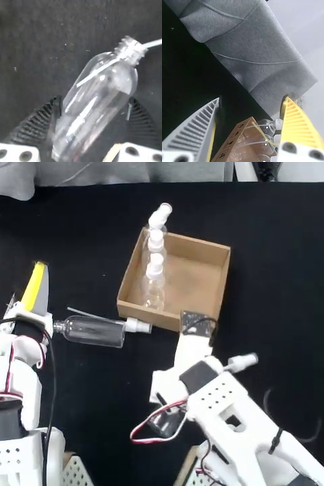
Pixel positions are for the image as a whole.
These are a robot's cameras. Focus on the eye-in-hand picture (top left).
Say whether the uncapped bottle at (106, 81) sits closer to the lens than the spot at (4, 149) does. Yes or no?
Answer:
no
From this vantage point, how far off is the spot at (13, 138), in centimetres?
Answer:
8.6 centimetres
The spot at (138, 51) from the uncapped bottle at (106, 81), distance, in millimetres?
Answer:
34 millimetres
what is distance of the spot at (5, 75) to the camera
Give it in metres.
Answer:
0.148 metres
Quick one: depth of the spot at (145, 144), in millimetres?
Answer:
81 millimetres
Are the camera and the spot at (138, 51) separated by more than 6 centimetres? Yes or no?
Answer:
yes
